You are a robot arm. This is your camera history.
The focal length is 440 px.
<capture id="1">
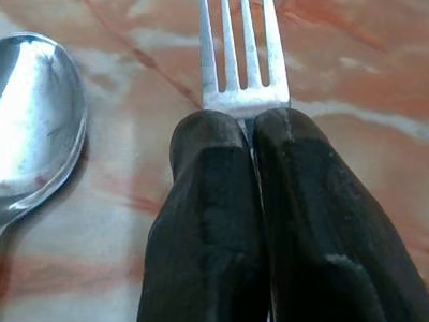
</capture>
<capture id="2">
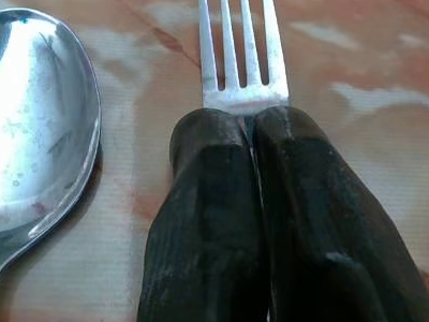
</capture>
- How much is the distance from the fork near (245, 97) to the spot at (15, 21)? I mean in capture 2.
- 70 mm
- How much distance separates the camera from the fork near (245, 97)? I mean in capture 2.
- 121 mm
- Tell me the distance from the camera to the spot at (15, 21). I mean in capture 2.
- 116 mm
